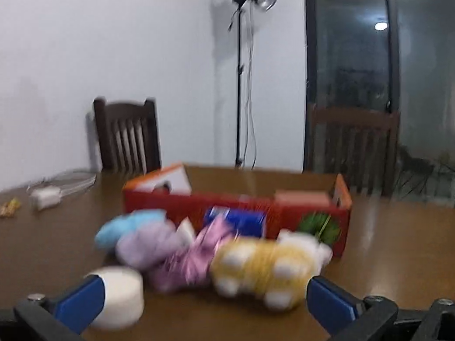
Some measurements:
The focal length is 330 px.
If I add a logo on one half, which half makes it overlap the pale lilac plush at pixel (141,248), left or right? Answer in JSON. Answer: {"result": "left"}
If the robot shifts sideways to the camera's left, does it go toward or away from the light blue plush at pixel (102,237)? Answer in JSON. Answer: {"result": "toward"}
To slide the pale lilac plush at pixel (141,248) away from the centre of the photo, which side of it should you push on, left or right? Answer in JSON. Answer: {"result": "right"}
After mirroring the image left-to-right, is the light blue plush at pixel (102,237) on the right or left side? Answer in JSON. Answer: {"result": "right"}
